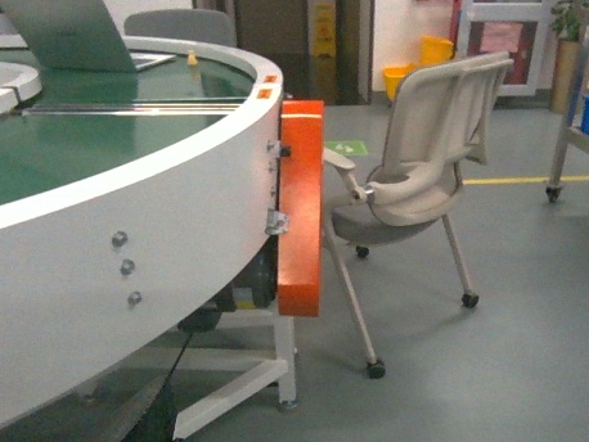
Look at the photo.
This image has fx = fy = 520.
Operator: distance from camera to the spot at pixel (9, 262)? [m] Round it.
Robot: 0.58 m.
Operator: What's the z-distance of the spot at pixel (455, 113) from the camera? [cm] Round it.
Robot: 128 cm.
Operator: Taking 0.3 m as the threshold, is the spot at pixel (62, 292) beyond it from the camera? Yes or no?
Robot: Yes.
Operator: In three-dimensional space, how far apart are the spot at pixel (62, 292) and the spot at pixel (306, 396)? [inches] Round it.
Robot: 38 in.
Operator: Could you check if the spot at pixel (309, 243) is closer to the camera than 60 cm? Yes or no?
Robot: No.
